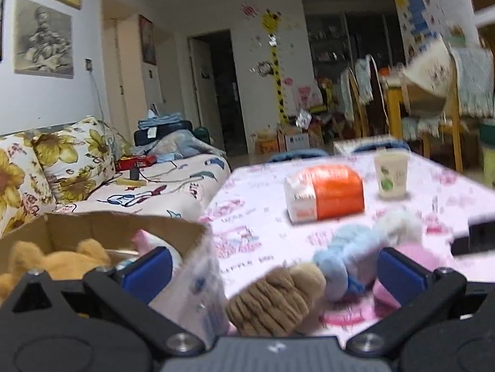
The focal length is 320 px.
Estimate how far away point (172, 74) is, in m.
3.81
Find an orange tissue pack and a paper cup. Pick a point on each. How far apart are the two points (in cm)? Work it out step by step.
Orange tissue pack: pixel (319, 193), depth ~ 46.7 cm
Paper cup: pixel (389, 162), depth ~ 50.6 cm
Offset across the image ~ 13.4 cm
Depth offset = 50.6 - 46.7 = 3.9 cm
Total distance = sqrt(offset across the image**2 + depth offset**2) = sqrt(13.4**2 + 3.9**2) = 14.0 cm
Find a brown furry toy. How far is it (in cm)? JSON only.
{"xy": [276, 301], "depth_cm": 20.7}
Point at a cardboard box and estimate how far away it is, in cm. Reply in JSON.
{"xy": [180, 233], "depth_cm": 24.3}
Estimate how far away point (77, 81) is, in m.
1.61
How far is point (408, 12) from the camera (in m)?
2.70
